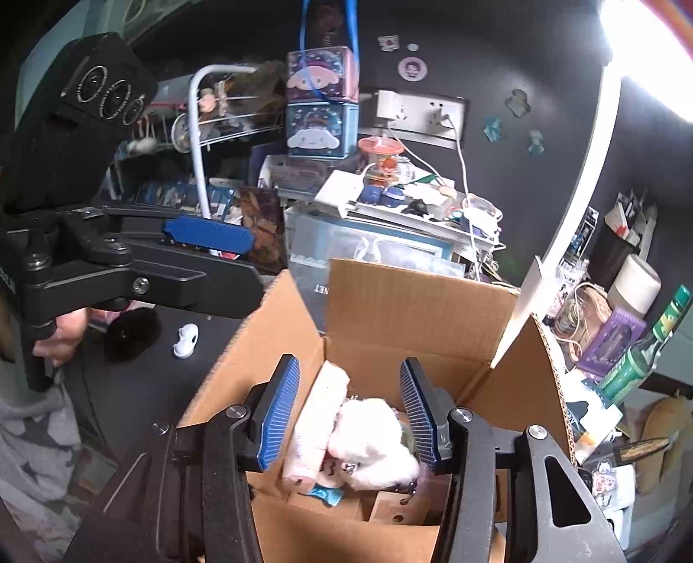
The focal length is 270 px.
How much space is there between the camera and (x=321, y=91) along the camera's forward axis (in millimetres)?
287

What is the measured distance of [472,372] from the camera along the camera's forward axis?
209mm

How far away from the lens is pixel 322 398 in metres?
0.199

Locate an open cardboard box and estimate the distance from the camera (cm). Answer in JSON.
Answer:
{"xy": [415, 312], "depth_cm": 19.3}

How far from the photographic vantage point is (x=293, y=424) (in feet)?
0.577

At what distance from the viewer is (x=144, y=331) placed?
306 millimetres

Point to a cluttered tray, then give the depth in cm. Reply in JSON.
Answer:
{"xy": [415, 208], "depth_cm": 32.6}

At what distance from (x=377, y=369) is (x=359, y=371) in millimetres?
16

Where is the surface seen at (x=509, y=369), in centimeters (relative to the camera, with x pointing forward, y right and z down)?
(16.3, 12.0, 5.5)

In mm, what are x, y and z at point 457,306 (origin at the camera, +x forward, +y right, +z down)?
(184, 82, 9)

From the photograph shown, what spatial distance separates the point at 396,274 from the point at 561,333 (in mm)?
388

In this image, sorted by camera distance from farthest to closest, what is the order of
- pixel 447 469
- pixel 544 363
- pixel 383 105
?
pixel 383 105, pixel 544 363, pixel 447 469

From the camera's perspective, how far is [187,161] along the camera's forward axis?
45.2 cm

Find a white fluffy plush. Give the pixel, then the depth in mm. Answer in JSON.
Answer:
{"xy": [372, 446], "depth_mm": 175}

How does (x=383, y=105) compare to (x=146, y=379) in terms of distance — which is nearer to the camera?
(x=146, y=379)

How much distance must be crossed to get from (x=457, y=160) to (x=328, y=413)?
443 mm

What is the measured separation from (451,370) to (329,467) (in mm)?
138

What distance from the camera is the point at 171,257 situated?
8.5 centimetres

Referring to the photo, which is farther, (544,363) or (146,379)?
(146,379)

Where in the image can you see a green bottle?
(645, 346)

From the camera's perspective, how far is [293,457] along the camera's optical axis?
16.0 cm
